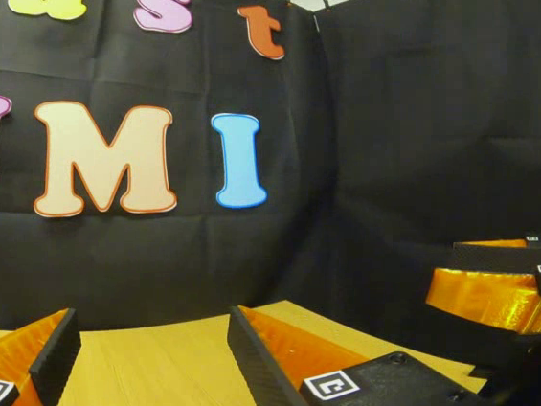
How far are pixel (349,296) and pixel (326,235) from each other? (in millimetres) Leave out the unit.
239
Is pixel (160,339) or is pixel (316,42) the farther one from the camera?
pixel (316,42)
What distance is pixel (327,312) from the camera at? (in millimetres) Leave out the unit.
923
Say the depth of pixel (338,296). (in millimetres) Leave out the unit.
919
